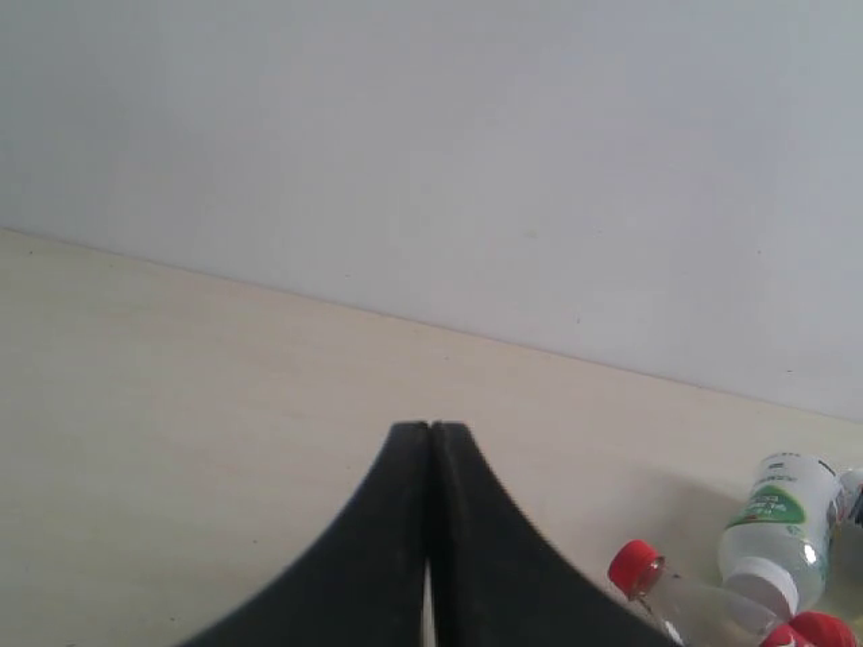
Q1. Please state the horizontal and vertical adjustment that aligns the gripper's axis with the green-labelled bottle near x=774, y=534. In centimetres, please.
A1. 21.5 right, 21.7 down

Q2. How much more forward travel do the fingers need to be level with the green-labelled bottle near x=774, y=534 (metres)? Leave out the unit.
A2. 0.240

